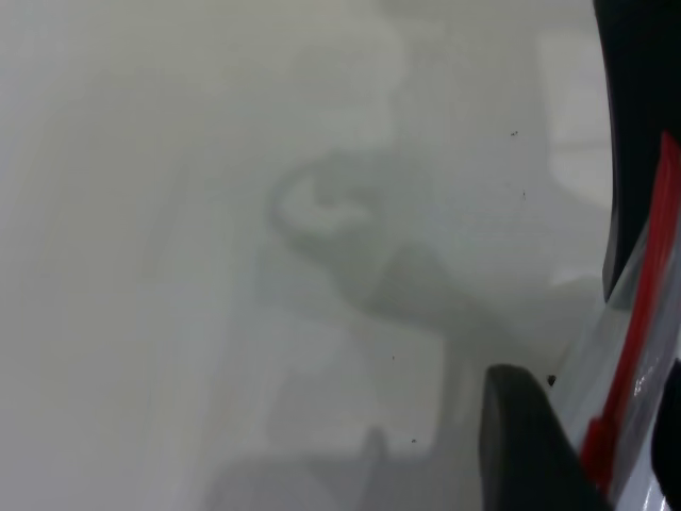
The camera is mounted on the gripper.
depth of the surface at (468, 282)
A: 479 mm
B: 266 mm
Answer:
B
Let me know the depth of the surface at (337, 188).
A: 405 mm
B: 280 mm
Answer:
B
What's the depth of the surface at (578, 323) in this frame?
A: 403 mm
B: 170 mm
C: 620 mm
D: 262 mm
Answer:
D
Of the surface at (291, 494) and the surface at (558, 126), which one is farther from the camera?
A: the surface at (291, 494)
B: the surface at (558, 126)
Answer:
B
Give me the range from the camera to the surface at (120, 360).
A: 254 mm
B: 461 mm
Answer:
A
the camera and the surface at (210, 253) more than 200 mm apart?
A: No
B: Yes
Answer:
B
